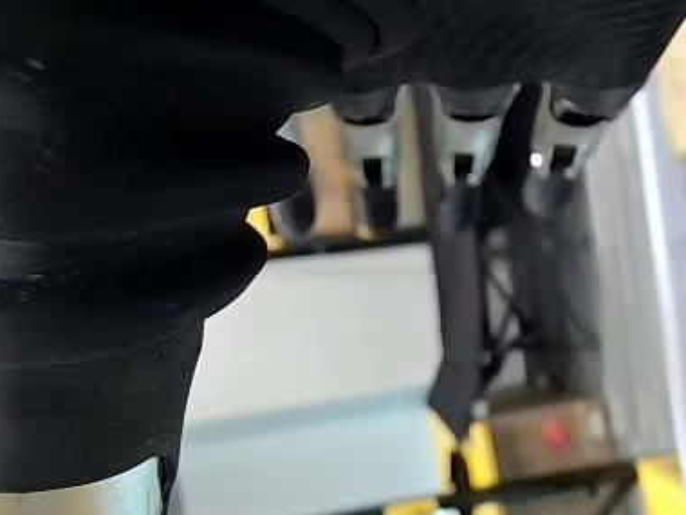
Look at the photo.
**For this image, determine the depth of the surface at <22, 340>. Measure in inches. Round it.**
2 inches

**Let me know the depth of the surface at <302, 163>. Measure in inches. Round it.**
3 inches

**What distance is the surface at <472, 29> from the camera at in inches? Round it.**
3 inches

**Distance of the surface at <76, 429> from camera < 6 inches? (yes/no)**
yes

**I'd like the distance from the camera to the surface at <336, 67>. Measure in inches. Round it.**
3 inches

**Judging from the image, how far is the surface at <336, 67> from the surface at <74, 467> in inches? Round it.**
2 inches

